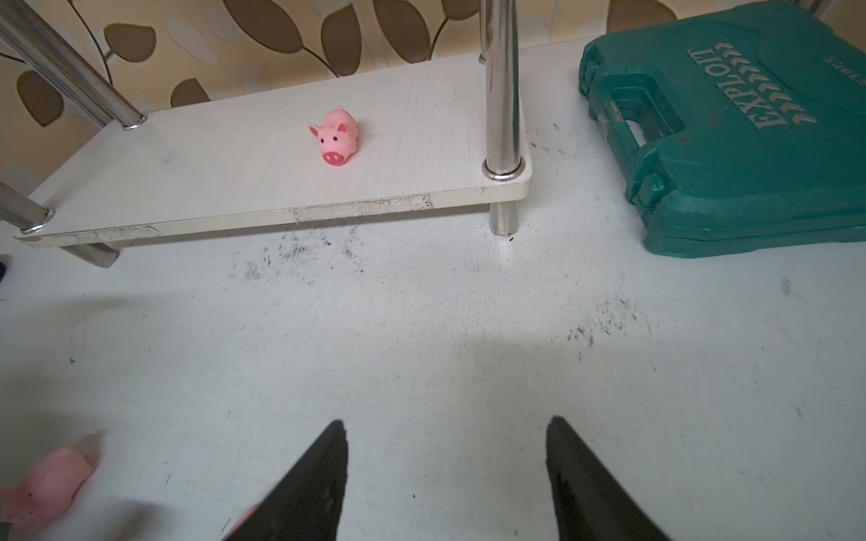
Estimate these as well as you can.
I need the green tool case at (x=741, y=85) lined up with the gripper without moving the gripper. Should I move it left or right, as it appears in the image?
left
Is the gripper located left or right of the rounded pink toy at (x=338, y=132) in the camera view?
right
